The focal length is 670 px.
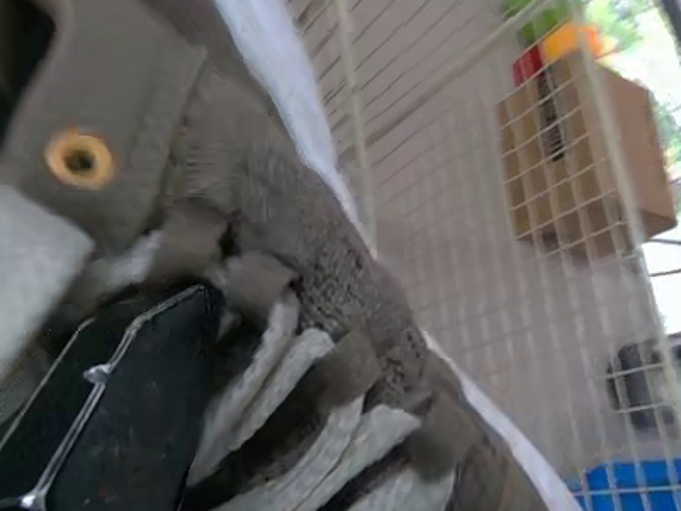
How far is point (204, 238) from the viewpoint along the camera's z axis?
97 millimetres

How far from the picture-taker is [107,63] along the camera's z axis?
9.8 centimetres

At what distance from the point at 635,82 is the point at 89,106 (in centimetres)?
48.0

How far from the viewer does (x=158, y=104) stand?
99mm

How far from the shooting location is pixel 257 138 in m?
0.10

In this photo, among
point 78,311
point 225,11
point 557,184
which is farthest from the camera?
point 557,184

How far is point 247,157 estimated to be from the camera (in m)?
0.10

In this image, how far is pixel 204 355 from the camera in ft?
0.29

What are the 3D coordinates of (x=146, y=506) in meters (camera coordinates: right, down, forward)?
(-0.021, 0.028, 0.076)

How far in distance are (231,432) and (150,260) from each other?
26 mm

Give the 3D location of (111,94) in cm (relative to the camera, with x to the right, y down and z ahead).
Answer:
(-3.3, -2.3, 9.7)

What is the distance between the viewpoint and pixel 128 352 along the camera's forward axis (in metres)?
0.07

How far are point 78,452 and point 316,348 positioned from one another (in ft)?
0.13

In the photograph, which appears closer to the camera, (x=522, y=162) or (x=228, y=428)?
(x=228, y=428)

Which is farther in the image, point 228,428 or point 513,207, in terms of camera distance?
point 513,207

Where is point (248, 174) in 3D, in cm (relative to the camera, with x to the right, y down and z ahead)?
(-1.4, -1.2, 10.1)

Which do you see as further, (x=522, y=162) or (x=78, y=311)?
(x=522, y=162)

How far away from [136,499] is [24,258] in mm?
32

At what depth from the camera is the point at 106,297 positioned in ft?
0.30

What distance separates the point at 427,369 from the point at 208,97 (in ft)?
0.18

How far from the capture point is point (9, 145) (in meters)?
0.09

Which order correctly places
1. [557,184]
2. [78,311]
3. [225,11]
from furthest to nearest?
[557,184] > [225,11] > [78,311]

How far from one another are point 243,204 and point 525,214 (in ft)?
1.42
